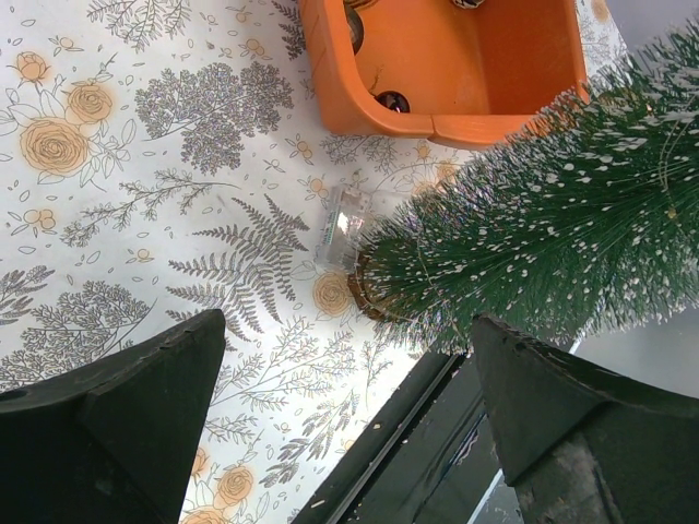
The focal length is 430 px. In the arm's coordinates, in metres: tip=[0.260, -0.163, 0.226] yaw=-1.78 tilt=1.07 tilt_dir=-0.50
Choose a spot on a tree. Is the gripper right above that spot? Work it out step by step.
Tree: pixel (564, 234)
Spot straight below the gripper: (220, 319)
Gap right in the picture ≈ 0.085 m
Gap up in the picture ≈ 0.036 m
Picture right, in the arm's axes = (cos(yaw), sin(yaw)) = (cos(-1.78), sin(-1.78)) = (-0.208, -0.978)
Picture up, in the arm's axes = (-sin(yaw), cos(yaw)) = (0.978, -0.208)
Move = gap right × picture right + gap up × picture up = 0.085 × (-0.208, -0.978) + 0.036 × (0.978, -0.208) = (0.018, -0.091) m
New position = tip + move = (0.260, -0.163) + (0.018, -0.091) = (0.278, -0.254) m
Length of the move = √(0.018² + (-0.091)²) = 0.093 m
Lined up (within 0.02 m)? 0.093 ≥ 0.02, so no
